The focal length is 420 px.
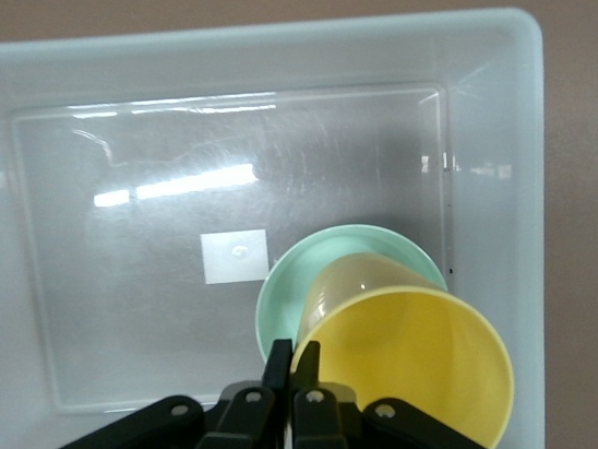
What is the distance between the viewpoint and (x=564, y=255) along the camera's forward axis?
296 millimetres

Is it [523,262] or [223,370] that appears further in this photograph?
[223,370]

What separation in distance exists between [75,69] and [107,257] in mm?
132

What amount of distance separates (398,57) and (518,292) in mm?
142

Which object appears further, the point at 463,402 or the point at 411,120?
the point at 411,120

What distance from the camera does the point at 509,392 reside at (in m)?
0.141

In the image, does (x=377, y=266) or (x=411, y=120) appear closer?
(x=377, y=266)

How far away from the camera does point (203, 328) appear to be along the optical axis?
307 millimetres

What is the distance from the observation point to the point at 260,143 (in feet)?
0.952

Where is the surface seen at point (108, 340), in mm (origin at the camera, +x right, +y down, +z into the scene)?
(-136, 83, 309)

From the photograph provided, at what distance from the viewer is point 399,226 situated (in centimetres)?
29.6

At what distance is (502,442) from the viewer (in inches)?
9.17

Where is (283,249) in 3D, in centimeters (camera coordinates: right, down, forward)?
(-1.1, 1.8, 29.9)

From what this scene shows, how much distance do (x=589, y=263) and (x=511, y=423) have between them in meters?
0.144

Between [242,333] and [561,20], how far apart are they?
0.311 meters

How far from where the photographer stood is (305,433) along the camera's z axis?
3.82 inches

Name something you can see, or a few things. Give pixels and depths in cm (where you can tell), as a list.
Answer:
- clear box [513, 152]
- yellow cup [409, 353]: 20.7 cm
- mint-green bowl [283, 295]: 27.7 cm
- white label [234, 256]: 30.0 cm

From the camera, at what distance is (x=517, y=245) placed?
8.34 inches
